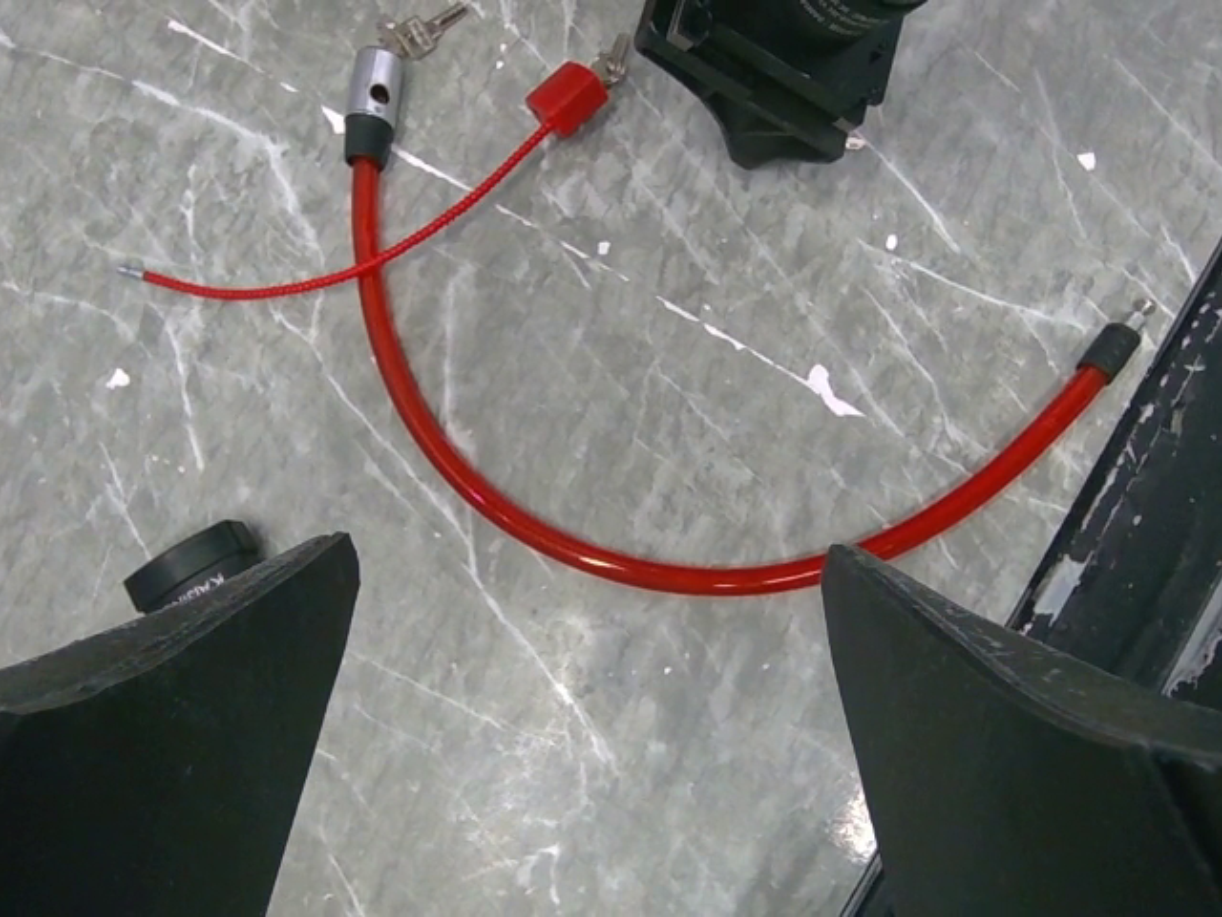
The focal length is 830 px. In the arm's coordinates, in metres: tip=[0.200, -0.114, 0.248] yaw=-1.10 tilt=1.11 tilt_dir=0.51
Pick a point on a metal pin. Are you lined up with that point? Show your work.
Metal pin: pixel (1142, 312)
Where the gripper would land if it went straight down: (652, 615)
Gap right in the image: about 0.230 m
Gap up in the image: about 0.140 m
Image right, in the arm's axes = (cos(yaw), sin(yaw)) = (cos(-1.10), sin(-1.10)) = (0.454, -0.891)
Image up, in the arm's axes = (-sin(yaw), cos(yaw)) = (0.891, 0.454)
Move = gap right * image right + gap up * image up = 0.230 * (0.454, -0.891) + 0.140 * (0.891, 0.454) = (0.229, -0.141) m
Goal = tip + move = (0.200, -0.114) + (0.229, -0.141) = (0.429, -0.255) m
Distance to move = sqrt(0.229^2 + (-0.141)^2) = 0.269 m
Lined up (within 0.02 m)? 0.269 >= 0.02, so no
